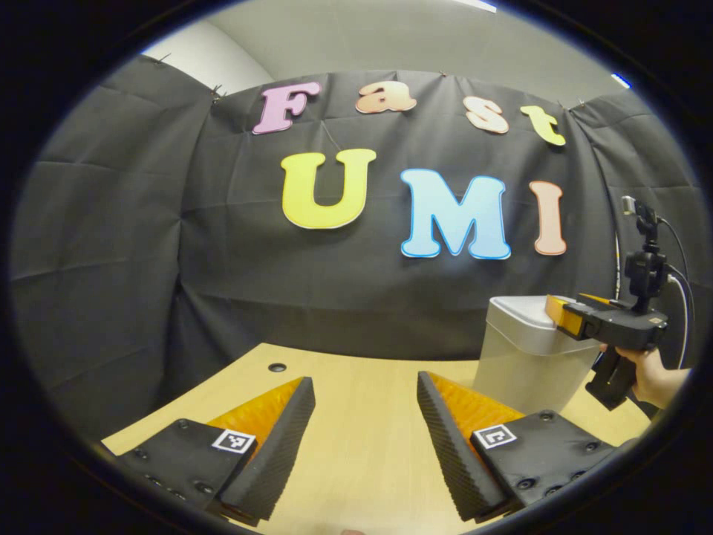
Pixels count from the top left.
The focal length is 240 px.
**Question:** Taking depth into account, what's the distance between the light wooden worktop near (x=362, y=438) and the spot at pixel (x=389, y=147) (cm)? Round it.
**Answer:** 91 cm.

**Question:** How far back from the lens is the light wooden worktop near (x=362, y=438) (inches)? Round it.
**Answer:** 14 in.

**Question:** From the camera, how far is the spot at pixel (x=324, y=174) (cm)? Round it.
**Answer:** 72 cm.

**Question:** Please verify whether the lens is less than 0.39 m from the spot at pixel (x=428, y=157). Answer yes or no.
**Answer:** No.

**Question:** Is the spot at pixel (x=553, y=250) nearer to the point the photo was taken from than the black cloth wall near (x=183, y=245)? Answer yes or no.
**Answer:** Yes.

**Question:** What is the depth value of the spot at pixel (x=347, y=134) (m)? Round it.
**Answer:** 0.71 m.

